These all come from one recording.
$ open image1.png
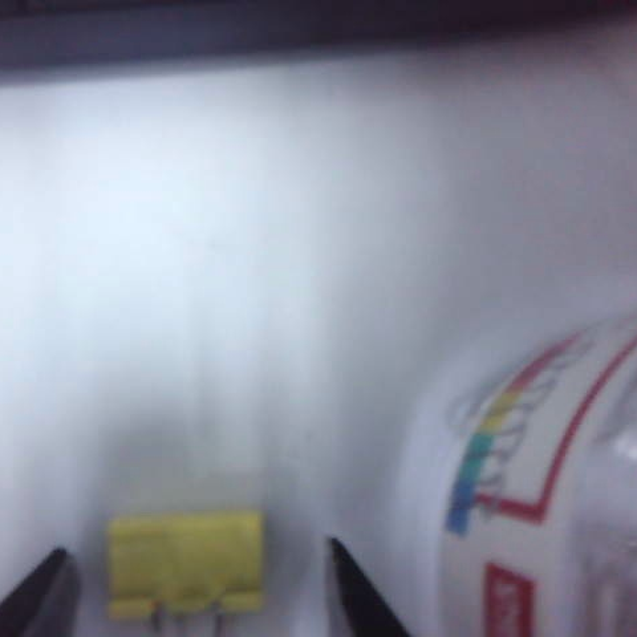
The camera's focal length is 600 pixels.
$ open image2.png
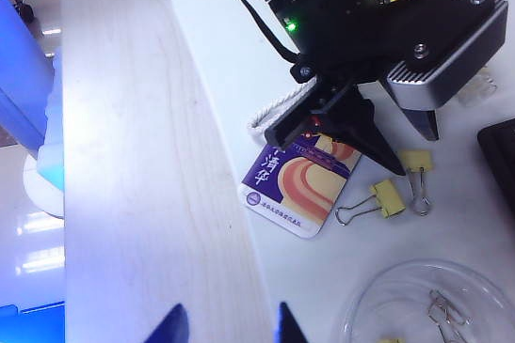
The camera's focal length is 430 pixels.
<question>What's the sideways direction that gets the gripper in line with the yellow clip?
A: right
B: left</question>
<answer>A</answer>
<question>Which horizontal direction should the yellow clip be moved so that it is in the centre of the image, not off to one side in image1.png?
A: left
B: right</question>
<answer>B</answer>
